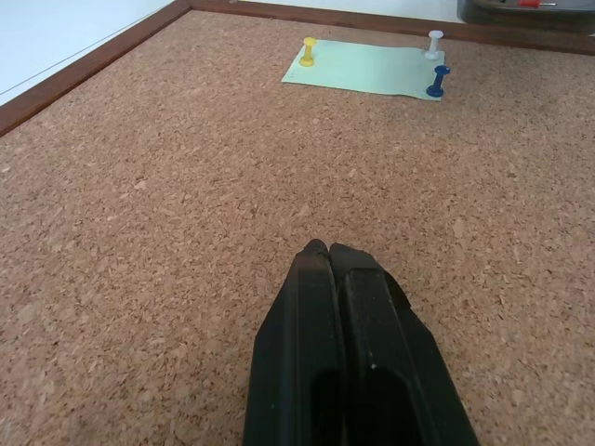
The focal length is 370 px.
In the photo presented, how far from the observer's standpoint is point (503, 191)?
0.125 metres

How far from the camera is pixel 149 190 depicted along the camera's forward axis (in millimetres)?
131

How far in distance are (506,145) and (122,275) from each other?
145 millimetres

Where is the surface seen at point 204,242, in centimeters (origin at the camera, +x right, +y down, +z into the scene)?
(-2.9, 0.5, 11.5)

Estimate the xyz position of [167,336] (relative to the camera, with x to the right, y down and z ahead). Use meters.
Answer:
(-0.034, 0.029, 0.095)

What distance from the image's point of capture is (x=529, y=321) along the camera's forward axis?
0.308 feet

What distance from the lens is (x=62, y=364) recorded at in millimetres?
91

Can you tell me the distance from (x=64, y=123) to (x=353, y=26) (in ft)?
0.554

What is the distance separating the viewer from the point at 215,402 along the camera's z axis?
0.275ft

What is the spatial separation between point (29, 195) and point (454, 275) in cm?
14.8

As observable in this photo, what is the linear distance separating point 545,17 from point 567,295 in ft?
0.675

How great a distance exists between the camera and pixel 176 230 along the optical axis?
118mm

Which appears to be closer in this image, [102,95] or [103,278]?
[103,278]

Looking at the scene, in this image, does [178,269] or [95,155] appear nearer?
[178,269]

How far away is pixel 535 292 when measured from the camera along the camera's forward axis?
0.326 ft

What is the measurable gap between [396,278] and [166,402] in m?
0.067

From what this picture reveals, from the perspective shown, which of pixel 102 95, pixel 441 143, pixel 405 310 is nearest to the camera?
pixel 405 310

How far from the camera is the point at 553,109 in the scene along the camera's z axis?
156 mm

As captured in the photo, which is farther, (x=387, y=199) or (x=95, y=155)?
(x=95, y=155)

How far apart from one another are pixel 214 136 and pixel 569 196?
0.437 ft

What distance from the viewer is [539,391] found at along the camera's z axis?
0.083m

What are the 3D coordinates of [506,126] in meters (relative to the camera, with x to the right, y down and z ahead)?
(0.086, -0.041, 0.149)

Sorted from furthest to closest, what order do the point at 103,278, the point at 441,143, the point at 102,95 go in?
the point at 102,95 > the point at 441,143 > the point at 103,278
